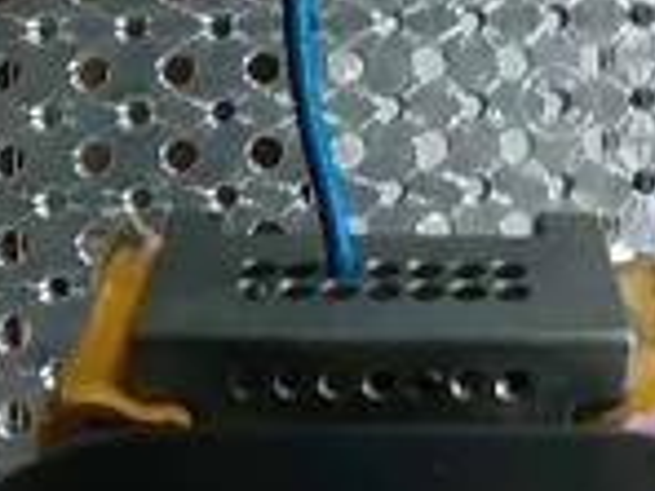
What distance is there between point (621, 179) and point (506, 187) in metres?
0.028

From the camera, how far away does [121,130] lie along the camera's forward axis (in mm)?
314

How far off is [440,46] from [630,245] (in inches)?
2.63

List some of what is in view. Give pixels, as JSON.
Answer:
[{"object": "blue cable", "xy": [303, 2]}, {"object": "connector", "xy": [365, 316]}]

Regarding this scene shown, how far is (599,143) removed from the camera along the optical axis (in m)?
0.317

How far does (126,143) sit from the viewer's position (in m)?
0.314

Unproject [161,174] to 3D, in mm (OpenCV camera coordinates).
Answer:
(-39, -17, 314)

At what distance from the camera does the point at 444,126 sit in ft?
1.035

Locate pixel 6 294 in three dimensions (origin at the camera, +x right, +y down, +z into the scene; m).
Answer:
(-0.075, 0.011, 0.315)

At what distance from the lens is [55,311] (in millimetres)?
316

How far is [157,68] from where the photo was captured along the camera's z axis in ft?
1.029

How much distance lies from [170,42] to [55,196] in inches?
1.80

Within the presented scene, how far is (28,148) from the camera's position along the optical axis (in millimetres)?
314

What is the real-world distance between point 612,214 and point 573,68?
3.7cm

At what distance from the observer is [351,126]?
315mm
